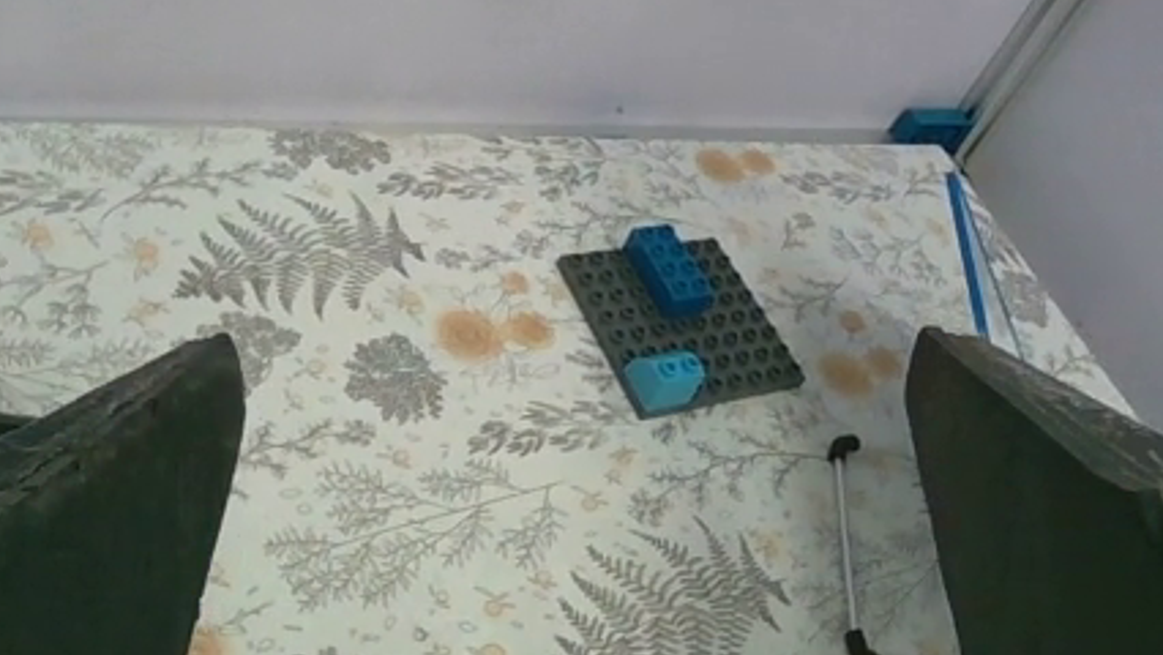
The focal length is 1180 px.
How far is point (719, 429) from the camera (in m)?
0.724
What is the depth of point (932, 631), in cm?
66.3
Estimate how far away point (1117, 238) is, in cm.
96.7
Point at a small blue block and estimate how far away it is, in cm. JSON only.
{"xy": [664, 268], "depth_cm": 77.2}
